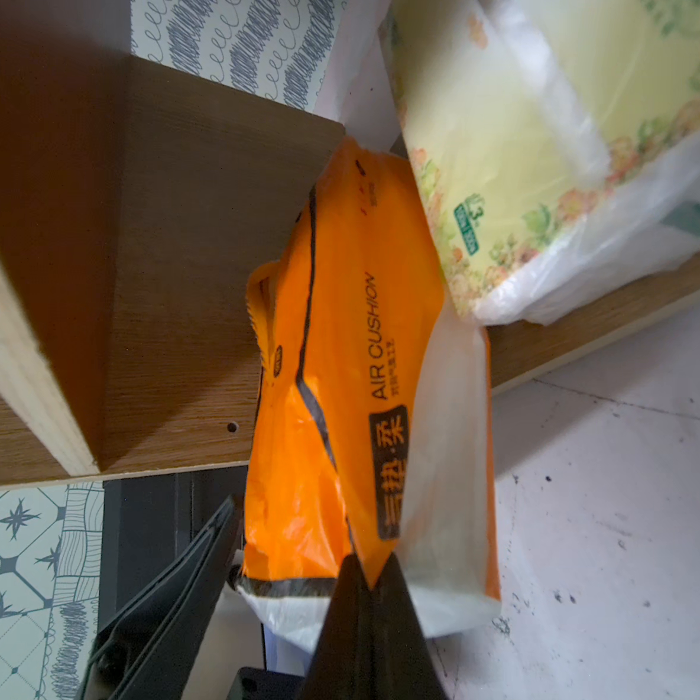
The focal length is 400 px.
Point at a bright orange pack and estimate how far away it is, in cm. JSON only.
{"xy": [372, 444], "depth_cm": 9.3}
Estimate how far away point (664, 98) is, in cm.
7.1
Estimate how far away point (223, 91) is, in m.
0.29
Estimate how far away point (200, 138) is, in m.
0.27
